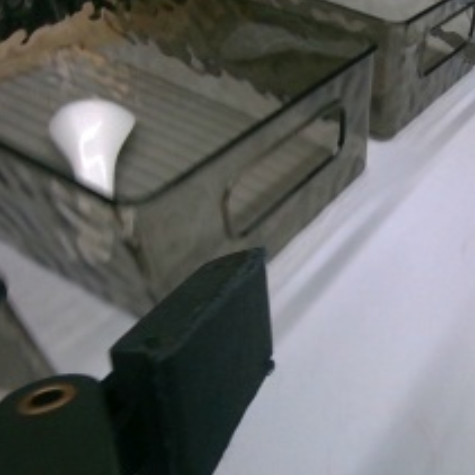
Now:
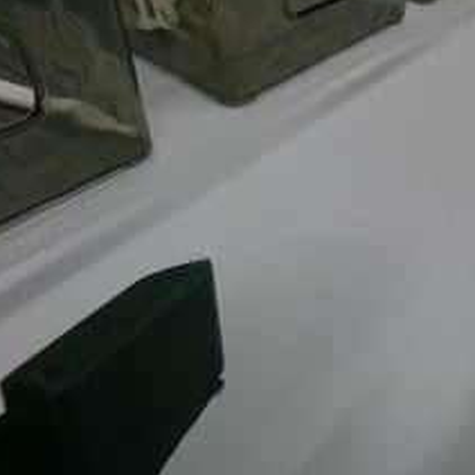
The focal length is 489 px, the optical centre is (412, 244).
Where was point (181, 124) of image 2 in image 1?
hidden
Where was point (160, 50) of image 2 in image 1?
[100, 281]
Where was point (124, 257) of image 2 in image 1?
out of view
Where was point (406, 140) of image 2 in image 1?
[378, 354]
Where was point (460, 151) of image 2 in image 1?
[438, 360]
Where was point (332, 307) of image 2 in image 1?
out of view
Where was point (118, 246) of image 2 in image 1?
out of view
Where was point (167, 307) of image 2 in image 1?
on the gripper
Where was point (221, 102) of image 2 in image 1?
hidden
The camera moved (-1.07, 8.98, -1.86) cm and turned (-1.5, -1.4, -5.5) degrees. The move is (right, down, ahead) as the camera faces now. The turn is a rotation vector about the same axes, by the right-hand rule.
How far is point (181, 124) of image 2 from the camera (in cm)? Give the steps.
In image 1: hidden, so can't triangulate
Depth ≈ 21.2 cm
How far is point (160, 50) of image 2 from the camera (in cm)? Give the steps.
In image 1: (100, 281)
Lens distortion: small
Without the rotation = (100, 281) rotated by (1.5, 1.4, 5.5) degrees = (115, 239)
Disparity in y = 239 − 50 = 189 px
Pixels from centre = 239 − 244 = -5 px
Depth = (focal length × move down − pixels from centre × move ahead) / disparity = (489 × 8.98 − (-5) × (-1.86)) / 189 = (4391.22 − 9.3) / 189 = 4381.92 / 189 = 23.2 cm
